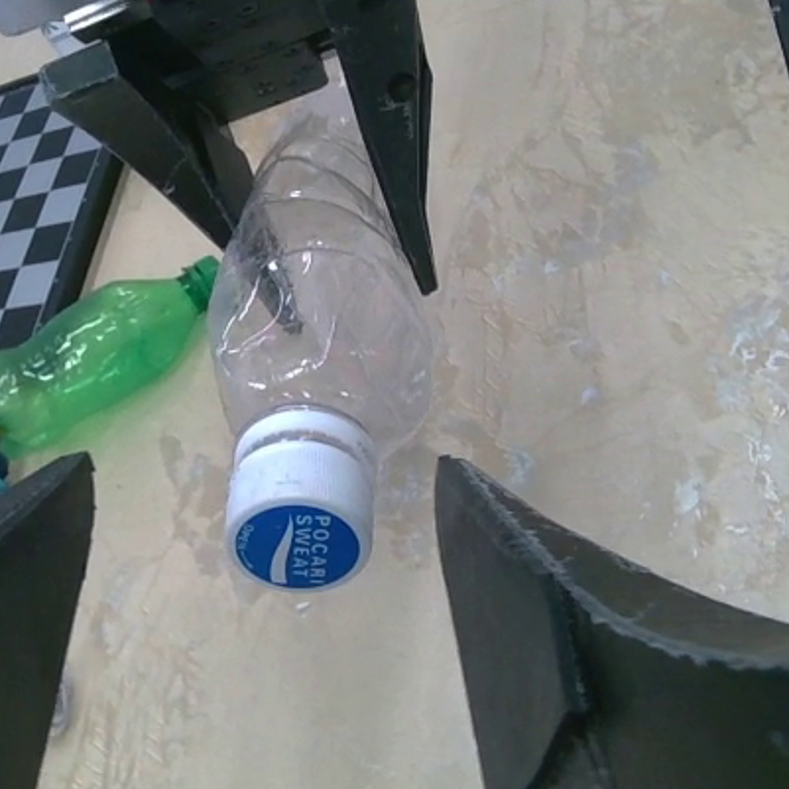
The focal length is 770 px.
how far forward along the tool axis is the green bottle relative to the finger tips
Options: 33.1 cm | 21.1 cm | 81.1 cm | 51.8 cm
-> 21.1 cm
What's the left-right separation from the fingertips to the white cap at (305, 467)?
-> 0.9 cm to the right
Which side would I find the green bottle on relative to my fingers, left or right?
Options: right | left
-> left
